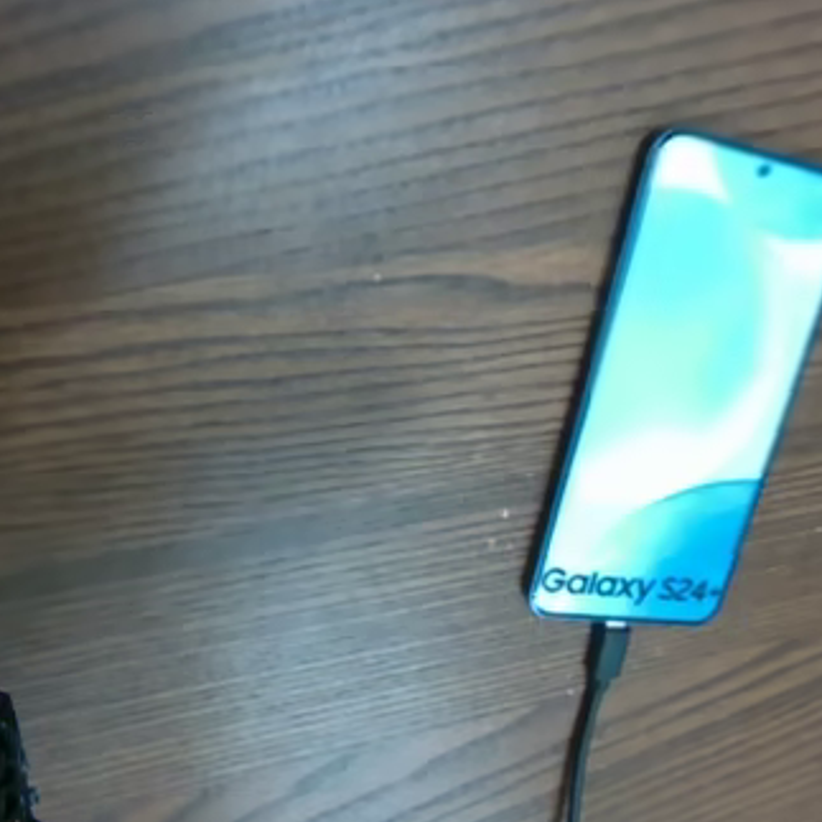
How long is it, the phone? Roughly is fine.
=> 156 mm
